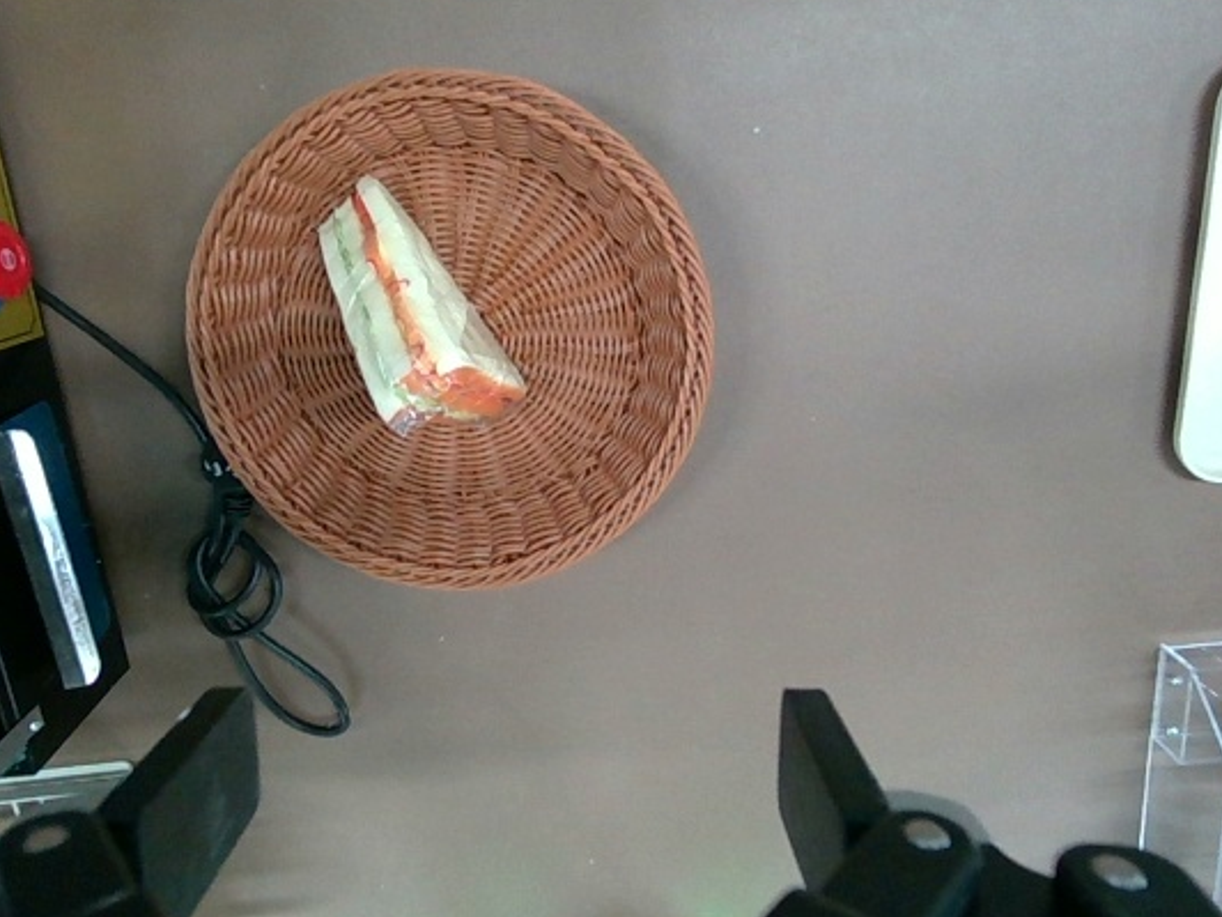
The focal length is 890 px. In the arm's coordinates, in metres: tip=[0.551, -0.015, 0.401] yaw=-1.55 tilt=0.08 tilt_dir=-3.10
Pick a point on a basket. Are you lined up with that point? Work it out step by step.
Basket: pixel (596, 350)
Spot straight below the gripper: (566, 348)
Gap right in the image ≈ 0.018 m
Gap up in the image ≈ -0.001 m
Image right, in the arm's axes = (cos(yaw), sin(yaw)) = (cos(-1.55), sin(-1.55)) = (0.021, -1.000)
Image up, in the arm's axes = (-sin(yaw), cos(yaw)) = (1.000, 0.021)
Move = gap right × image right + gap up × image up = 0.018 × (0.021, -1.000) + (-0.001) × (1.000, 0.021) = (-0.001, -0.018) m
Goal = tip + move = (0.551, -0.015) + (-0.001, -0.018) = (0.550, -0.033) m
Distance to move = √((-0.001)² + (-0.018)²) = 0.018 m
Lined up (within 0.02 m)? 0.018 < 0.02, so yes
